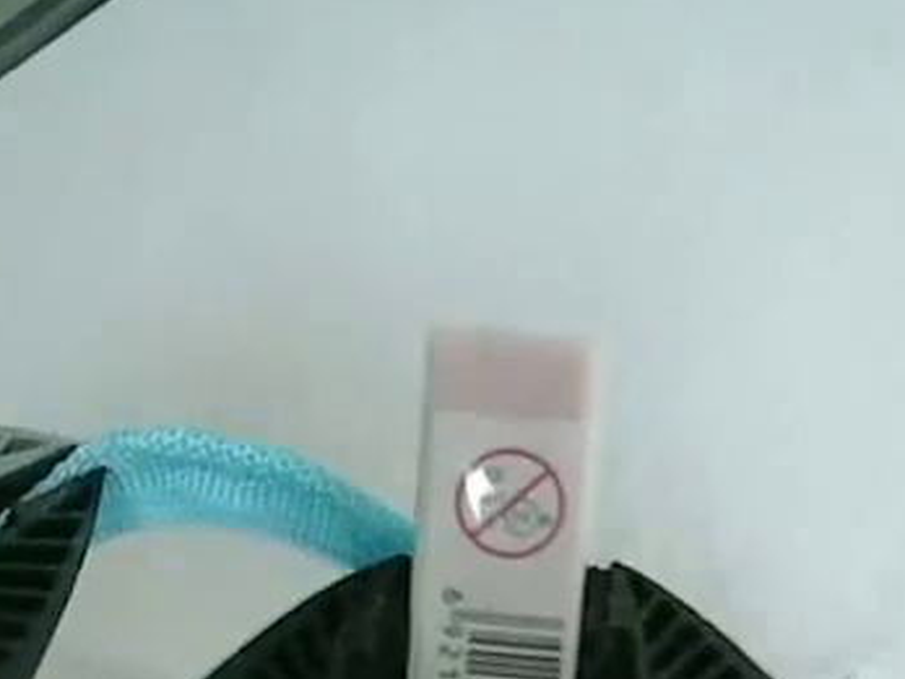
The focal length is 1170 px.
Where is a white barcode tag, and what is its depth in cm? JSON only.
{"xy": [508, 399], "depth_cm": 12.6}
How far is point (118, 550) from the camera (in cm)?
37.8
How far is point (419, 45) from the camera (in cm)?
47.7
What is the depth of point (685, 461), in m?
0.354
